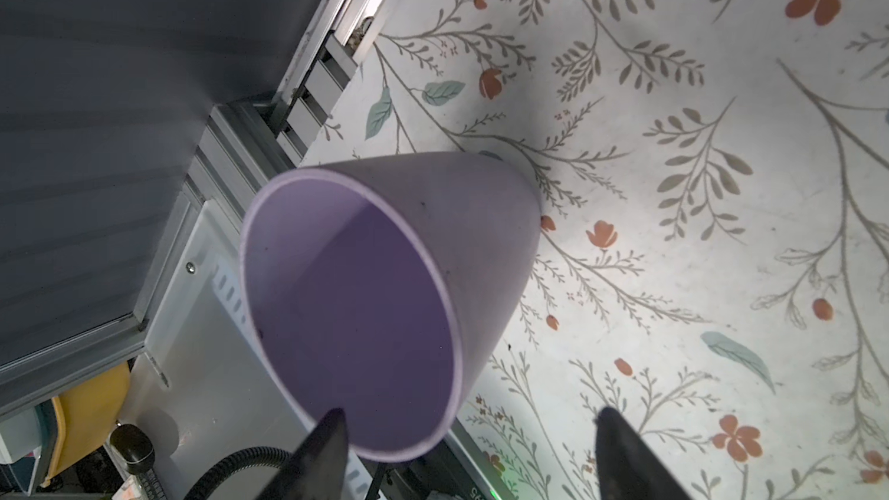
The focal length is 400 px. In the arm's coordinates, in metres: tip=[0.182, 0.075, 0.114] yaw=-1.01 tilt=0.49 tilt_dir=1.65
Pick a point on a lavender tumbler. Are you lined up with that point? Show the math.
Lavender tumbler: pixel (435, 265)
Spot straight below the gripper: (564, 265)
Offset right in the image ~ -0.007 m
Offset up in the image ~ 0.039 m
Image right, in the arm's axes = (cos(yaw), sin(yaw)) = (cos(-1.01), sin(-1.01)) = (0.532, -0.847)
Image up, in the arm's axes = (-sin(yaw), cos(yaw)) = (0.847, 0.532)
Move = offset right * image right + offset up * image up = -0.007 * (0.532, -0.847) + 0.039 * (0.847, 0.532) = (0.029, 0.027) m
Target = tip + move = (0.182, 0.075) + (0.029, 0.027) = (0.211, 0.102) m
Length of the move = sqrt(0.029**2 + 0.027**2) = 0.040 m
Lined up (within 0.02 m)? 0.040 >= 0.02, so no
